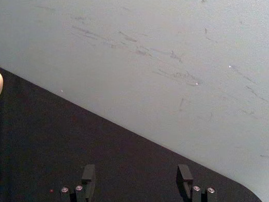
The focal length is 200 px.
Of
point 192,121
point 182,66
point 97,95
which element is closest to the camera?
point 182,66

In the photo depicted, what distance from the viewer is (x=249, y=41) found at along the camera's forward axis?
34.5 cm

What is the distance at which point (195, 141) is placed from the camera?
0.427m

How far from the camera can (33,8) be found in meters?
0.418

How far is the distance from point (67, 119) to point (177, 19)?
0.276 meters

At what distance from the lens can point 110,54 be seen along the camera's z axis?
0.409 meters

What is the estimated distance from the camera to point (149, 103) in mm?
423

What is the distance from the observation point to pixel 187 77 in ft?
1.271

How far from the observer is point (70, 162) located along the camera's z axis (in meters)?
0.303

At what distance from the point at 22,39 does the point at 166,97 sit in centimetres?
34.1

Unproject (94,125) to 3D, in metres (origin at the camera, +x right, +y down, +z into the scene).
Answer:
(-0.082, 0.050, 0.412)

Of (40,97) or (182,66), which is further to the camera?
(40,97)

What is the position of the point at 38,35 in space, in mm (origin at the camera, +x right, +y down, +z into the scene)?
(-208, -142, 435)

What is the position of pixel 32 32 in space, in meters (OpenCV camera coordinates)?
(-0.221, -0.150, 0.436)

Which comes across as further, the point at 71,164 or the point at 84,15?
the point at 84,15

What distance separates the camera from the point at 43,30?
429mm

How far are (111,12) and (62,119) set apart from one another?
22.3 cm

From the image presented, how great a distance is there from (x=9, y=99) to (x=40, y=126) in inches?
3.72

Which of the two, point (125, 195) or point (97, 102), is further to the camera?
point (97, 102)

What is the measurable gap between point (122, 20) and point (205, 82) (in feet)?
0.634

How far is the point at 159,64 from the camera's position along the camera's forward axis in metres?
0.392

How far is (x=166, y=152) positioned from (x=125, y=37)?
24.4 cm

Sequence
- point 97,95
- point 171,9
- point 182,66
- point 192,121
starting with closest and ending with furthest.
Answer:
point 171,9
point 182,66
point 192,121
point 97,95
